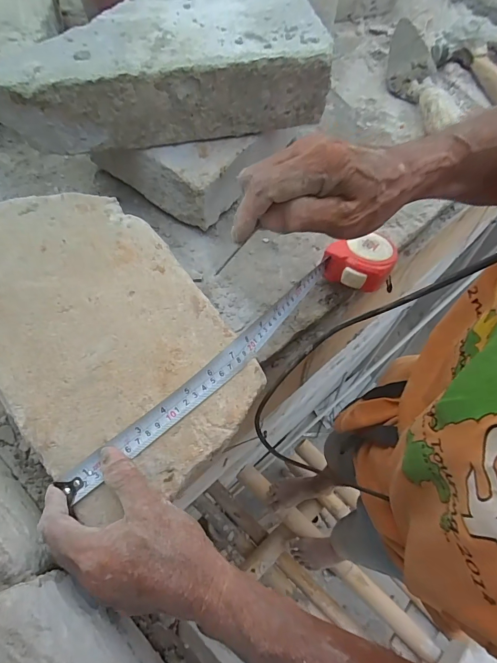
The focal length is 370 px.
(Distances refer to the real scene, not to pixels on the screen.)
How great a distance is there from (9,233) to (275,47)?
13.35 inches

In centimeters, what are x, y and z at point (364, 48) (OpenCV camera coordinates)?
(20.1, -49.8, 74.3)

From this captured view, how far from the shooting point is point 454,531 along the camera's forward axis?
0.27 meters

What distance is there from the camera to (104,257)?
37.1 cm

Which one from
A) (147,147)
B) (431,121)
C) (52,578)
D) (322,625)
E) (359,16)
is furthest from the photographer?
(359,16)

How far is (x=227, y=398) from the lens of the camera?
31.9cm

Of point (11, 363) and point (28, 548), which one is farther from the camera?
point (11, 363)

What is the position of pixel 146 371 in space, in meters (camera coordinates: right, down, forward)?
(-0.091, 0.037, 0.322)

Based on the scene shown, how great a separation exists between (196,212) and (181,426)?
0.28 meters

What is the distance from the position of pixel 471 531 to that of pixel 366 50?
0.80 metres

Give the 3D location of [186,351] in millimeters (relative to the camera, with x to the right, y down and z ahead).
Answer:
(-58, 20, 336)

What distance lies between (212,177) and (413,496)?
15.48 inches

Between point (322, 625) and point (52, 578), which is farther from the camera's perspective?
point (322, 625)

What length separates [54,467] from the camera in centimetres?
27.4

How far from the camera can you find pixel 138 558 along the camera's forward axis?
0.712ft

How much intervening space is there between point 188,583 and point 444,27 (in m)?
1.03

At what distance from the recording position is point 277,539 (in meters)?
1.24

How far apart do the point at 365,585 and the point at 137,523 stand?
124.7 centimetres

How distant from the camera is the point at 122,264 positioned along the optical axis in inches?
14.62

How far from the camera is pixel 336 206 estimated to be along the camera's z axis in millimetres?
260

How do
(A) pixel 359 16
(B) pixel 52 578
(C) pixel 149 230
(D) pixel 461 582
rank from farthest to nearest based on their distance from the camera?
1. (A) pixel 359 16
2. (C) pixel 149 230
3. (D) pixel 461 582
4. (B) pixel 52 578

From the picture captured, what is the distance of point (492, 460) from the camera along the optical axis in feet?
0.80

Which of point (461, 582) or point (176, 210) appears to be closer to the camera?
point (461, 582)
